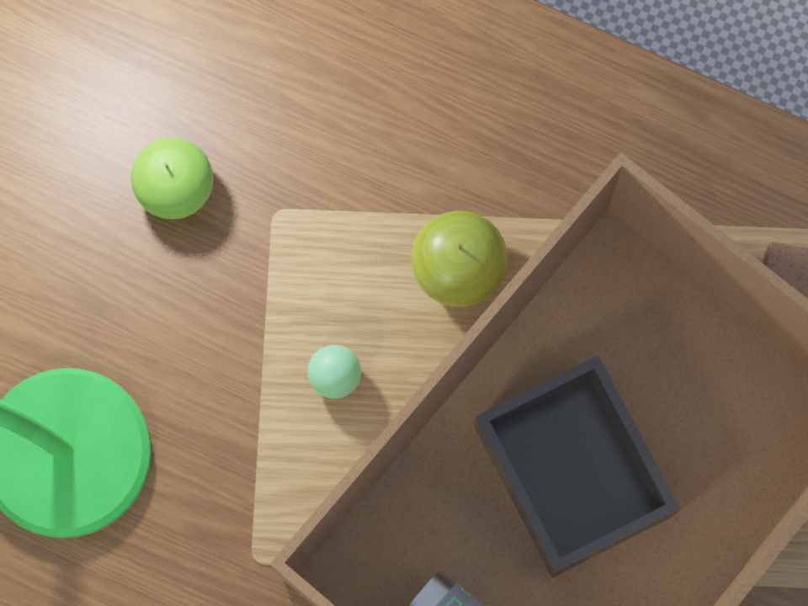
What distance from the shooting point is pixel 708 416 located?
150.4cm

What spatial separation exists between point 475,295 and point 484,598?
0.731 ft

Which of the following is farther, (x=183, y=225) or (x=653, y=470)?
(x=183, y=225)

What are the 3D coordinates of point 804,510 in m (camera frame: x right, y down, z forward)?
(0.272, 0.141, 1.371)

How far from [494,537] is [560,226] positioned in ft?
0.790

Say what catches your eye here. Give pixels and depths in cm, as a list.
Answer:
- tray [576,466]: 149.4 cm

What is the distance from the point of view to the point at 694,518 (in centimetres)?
148.8

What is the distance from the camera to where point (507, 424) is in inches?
59.14

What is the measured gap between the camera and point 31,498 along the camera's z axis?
1484 mm

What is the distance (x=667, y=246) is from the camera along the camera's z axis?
4.953 feet

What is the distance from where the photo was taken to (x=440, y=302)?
1.497 metres

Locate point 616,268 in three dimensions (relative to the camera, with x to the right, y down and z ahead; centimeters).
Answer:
(16.1, -2.6, 153.0)

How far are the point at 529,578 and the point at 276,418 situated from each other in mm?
223

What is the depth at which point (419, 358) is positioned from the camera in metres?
1.520

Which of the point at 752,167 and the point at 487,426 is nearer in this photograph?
the point at 487,426

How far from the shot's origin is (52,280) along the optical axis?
5.050ft
